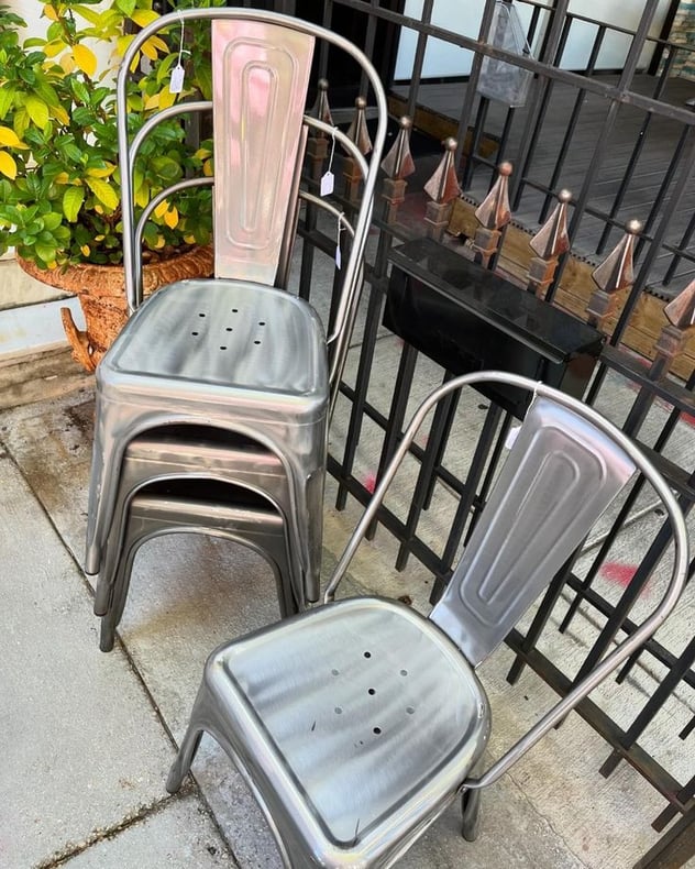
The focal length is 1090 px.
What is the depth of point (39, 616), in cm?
195.9
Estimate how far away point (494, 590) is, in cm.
161.4
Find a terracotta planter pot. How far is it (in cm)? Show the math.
Location: (111, 296)
Edge pixels: (63, 316), (212, 254)
Apparent size = √((212 − 63)² + (316 − 254)²) = 161 px
Physical size ≈ 32.3 cm
Distance = focal length × physical size / apparent size = 1090 × 32.3 / 161 = 218.7 cm
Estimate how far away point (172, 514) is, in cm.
175.6
